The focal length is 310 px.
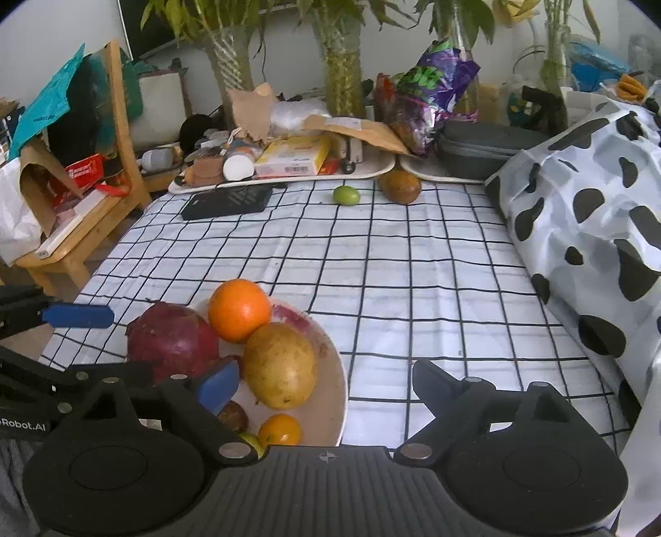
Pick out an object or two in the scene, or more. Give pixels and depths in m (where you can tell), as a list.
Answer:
- cow-print bag [587, 198]
- grey case [479, 149]: 0.364 m
- brown mango [401, 187]: 0.383 m
- wooden chair [95, 207]: 0.669 m

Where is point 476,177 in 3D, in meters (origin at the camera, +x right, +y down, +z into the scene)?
(0.216, -0.160, 0.390)

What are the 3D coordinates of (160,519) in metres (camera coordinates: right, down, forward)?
(-0.027, 0.037, 0.033)

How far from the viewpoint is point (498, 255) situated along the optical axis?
0.310 meters

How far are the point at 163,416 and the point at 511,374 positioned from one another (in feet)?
0.797

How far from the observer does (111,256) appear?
41.9 cm

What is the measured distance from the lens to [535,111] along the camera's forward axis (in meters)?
0.409

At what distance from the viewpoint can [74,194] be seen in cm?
63.0

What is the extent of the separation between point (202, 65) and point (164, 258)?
0.988 m

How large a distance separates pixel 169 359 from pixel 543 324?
318 millimetres

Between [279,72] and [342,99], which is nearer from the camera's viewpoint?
[342,99]

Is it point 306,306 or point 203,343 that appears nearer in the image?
point 203,343

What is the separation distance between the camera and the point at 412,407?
211 mm

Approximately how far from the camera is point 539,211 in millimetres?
285

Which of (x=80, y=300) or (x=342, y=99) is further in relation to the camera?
(x=342, y=99)

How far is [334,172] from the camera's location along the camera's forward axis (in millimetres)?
483

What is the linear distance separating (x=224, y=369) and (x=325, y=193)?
0.372 m

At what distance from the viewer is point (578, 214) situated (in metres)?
0.260
